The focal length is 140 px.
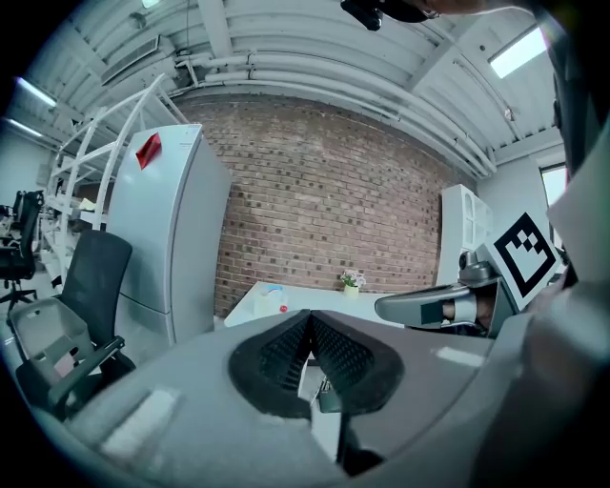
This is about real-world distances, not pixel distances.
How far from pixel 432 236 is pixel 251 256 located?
178.9 cm

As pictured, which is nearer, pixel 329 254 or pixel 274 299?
pixel 274 299

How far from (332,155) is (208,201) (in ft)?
3.32

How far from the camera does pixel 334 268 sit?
1.12 m

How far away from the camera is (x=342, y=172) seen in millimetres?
1128

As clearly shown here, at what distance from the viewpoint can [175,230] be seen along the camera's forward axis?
18.64 inches

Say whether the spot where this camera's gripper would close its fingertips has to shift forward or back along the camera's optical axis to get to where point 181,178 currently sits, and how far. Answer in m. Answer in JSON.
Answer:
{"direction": "forward", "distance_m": 0.325}

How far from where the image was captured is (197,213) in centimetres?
61.8

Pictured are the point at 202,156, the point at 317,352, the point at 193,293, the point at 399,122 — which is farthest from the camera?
the point at 399,122

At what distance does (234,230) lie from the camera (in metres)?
1.02

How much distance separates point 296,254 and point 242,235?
0.43 m

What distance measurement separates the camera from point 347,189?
1.13 metres

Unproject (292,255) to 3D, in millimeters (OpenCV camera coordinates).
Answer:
(-114, 110, 1073)

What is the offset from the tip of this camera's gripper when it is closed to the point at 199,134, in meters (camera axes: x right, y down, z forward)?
(-0.471, -0.513, 0.338)

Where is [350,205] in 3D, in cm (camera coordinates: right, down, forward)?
(35.2, -29.5, 113.4)

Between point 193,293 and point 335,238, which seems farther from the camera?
point 335,238

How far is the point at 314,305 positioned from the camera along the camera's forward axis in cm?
77.3

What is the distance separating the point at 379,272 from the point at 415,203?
79.8 centimetres

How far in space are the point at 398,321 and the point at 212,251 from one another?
40.03 inches

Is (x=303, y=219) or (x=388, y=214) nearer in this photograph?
(x=303, y=219)

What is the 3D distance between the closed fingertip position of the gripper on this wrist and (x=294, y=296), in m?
0.81

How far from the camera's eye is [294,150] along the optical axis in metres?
1.07

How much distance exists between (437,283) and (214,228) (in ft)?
6.93

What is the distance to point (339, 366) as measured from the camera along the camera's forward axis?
6.7cm

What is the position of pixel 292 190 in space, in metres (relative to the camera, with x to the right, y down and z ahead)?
(-0.117, -0.397, 1.073)

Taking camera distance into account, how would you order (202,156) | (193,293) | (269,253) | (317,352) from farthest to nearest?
(269,253) > (193,293) > (202,156) > (317,352)

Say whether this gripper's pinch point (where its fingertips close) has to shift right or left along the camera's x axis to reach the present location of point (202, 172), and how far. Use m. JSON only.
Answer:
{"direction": "left", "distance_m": 0.519}
